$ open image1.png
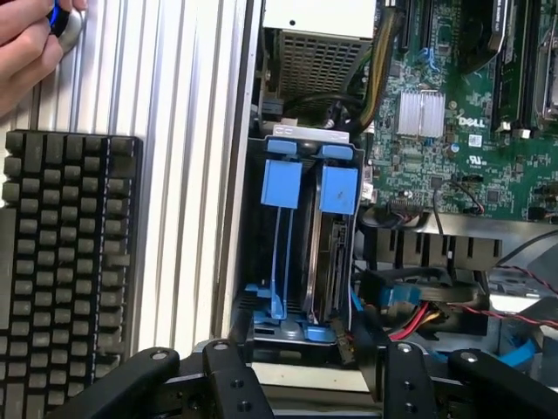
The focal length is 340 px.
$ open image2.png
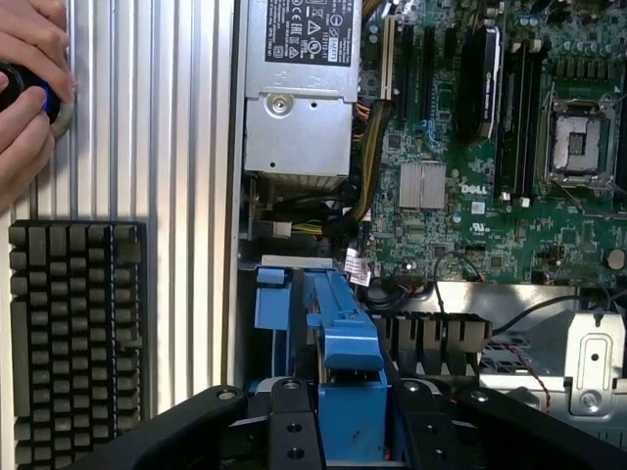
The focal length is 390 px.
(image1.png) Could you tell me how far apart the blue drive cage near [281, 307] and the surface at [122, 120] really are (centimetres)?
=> 26.8 cm
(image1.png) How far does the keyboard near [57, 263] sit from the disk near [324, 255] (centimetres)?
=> 26.6 cm
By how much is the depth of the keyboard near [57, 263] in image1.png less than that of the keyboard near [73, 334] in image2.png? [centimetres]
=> 4.9 cm
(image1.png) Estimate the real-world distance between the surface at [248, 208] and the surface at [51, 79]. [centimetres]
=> 29.3 cm
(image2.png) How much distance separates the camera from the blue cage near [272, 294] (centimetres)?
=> 24.4 cm
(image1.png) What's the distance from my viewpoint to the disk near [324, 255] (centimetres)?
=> 20.7 cm
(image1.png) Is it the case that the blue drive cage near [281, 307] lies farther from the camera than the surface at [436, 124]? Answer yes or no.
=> no
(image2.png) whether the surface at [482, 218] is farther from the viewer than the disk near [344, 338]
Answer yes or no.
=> yes
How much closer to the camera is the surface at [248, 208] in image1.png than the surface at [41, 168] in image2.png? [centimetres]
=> 17.5 cm
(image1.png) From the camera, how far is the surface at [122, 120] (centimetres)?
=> 35.8 cm
